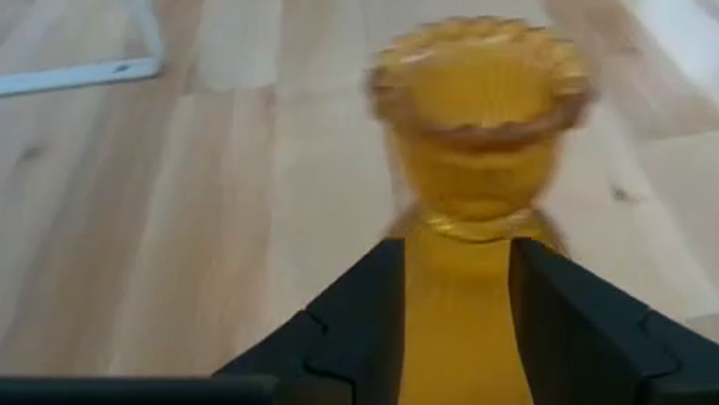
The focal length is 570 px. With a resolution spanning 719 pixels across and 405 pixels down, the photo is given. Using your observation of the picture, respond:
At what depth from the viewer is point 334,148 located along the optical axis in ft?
0.78

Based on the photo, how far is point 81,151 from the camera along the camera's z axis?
25.8 cm

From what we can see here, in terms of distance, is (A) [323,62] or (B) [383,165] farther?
(A) [323,62]

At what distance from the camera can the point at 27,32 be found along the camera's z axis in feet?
1.15

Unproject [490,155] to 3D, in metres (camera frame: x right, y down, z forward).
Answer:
(0.022, -0.008, 0.092)

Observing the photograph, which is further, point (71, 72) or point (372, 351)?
point (71, 72)

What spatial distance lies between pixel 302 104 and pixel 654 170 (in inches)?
6.00

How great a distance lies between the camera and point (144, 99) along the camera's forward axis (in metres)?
0.28

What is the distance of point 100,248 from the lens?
215mm

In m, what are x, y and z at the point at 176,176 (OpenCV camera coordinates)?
(-0.074, -0.011, 0.238)

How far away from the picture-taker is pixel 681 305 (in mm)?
164

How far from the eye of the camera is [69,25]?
34.9 cm

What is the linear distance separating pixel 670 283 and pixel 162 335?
15.9cm

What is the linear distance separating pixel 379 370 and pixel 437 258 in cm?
4.9

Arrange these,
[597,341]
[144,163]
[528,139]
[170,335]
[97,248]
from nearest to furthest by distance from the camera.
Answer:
1. [597,341]
2. [528,139]
3. [170,335]
4. [97,248]
5. [144,163]

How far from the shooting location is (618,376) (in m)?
0.06

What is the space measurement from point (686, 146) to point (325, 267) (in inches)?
5.74

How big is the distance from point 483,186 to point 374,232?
0.10 m

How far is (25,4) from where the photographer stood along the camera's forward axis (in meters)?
0.38

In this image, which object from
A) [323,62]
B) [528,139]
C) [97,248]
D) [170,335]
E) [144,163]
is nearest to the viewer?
[528,139]

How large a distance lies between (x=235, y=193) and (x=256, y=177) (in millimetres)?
11

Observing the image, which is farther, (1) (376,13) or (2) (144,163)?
(1) (376,13)

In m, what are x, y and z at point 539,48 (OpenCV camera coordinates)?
(0.033, -0.028, 0.100)
